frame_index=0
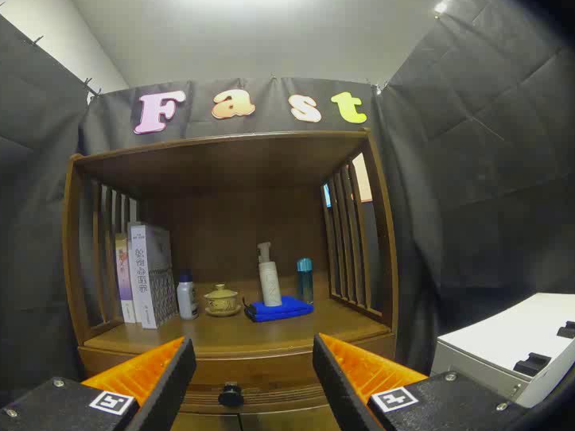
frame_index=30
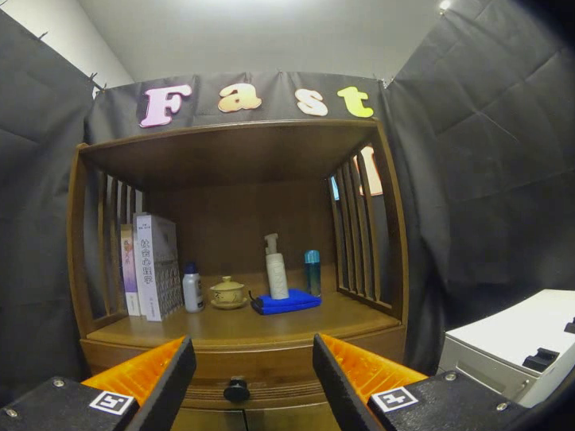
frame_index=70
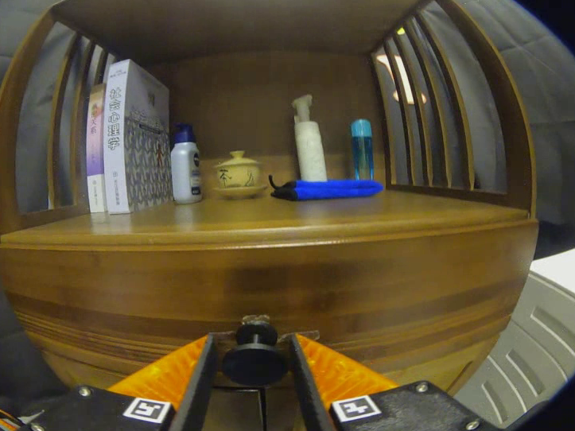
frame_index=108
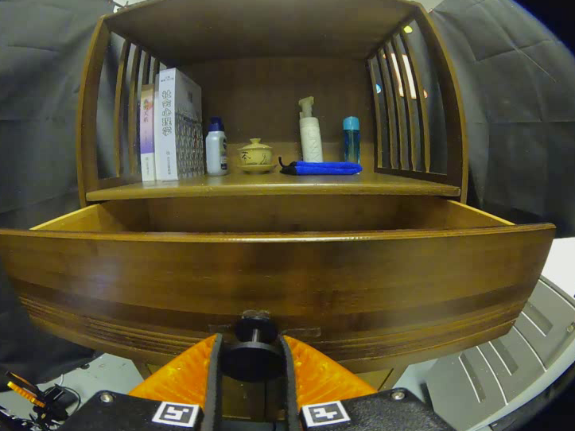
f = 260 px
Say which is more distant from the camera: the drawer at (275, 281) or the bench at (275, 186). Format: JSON {"result": "bench"}
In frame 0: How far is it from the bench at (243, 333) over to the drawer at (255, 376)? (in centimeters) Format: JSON {"result_cm": 11.9}
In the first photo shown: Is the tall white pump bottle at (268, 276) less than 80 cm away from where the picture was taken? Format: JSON {"result": true}
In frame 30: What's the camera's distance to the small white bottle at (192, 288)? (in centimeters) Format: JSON {"result_cm": 52.9}
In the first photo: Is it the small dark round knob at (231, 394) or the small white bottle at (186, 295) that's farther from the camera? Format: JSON {"result": "small white bottle"}
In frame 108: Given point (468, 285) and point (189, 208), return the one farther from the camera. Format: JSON {"result": "point (189, 208)"}
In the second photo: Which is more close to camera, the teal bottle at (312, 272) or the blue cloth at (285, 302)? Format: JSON {"result": "blue cloth"}
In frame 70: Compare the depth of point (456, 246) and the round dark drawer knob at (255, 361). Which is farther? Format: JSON {"result": "point (456, 246)"}
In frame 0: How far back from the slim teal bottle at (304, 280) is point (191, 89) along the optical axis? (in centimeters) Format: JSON {"result_cm": 71.1}
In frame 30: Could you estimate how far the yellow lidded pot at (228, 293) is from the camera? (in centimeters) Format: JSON {"result_cm": 55.1}
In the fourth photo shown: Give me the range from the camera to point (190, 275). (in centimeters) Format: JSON {"result_cm": 14.1}
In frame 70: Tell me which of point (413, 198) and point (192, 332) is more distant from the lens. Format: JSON {"result": "point (413, 198)"}
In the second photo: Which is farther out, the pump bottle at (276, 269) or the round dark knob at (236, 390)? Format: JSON {"result": "pump bottle"}
